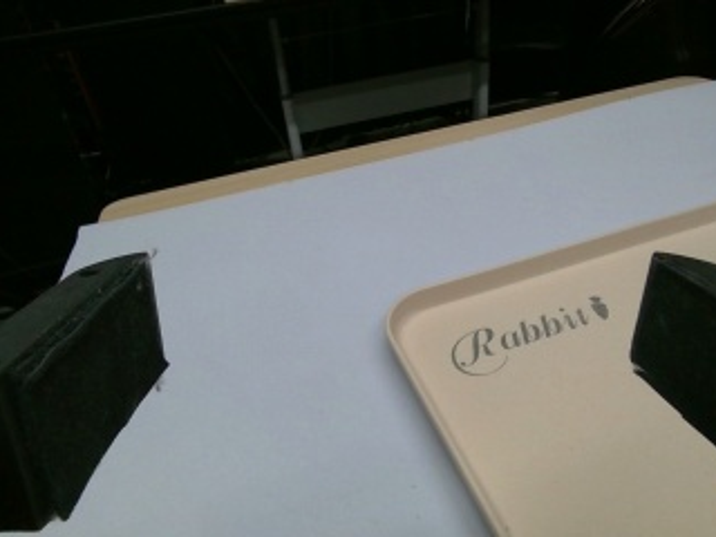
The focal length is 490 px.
pixel x=495, y=363 camera distance = 25.0 cm
pixel x=607, y=247 camera distance = 31.6 cm
pixel x=312, y=74 z-depth = 164.4 cm
pixel x=399, y=260 depth value = 34.0 cm
line length pixel x=495, y=363 to pixel x=233, y=424 = 13.5 cm
nearer item, pixel x=553, y=92 vs pixel x=233, y=424 = pixel x=233, y=424
